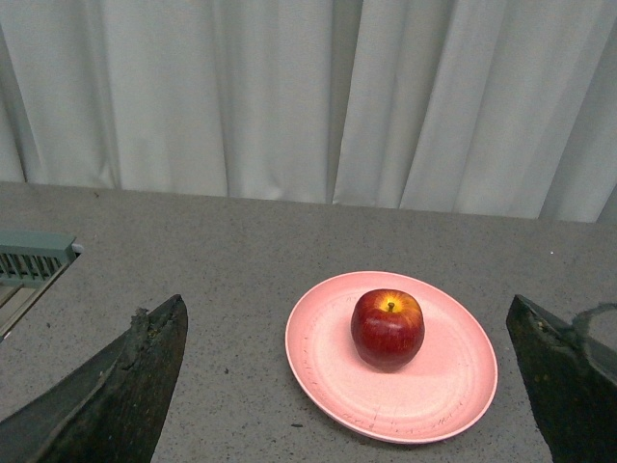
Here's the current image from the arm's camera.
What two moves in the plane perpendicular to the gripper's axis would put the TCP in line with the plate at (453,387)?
Right by 14.2 cm, down by 26.8 cm.
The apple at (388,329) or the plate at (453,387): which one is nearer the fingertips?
The apple.
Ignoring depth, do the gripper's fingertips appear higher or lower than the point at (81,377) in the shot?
Higher.
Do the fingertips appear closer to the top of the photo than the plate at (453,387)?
Yes.
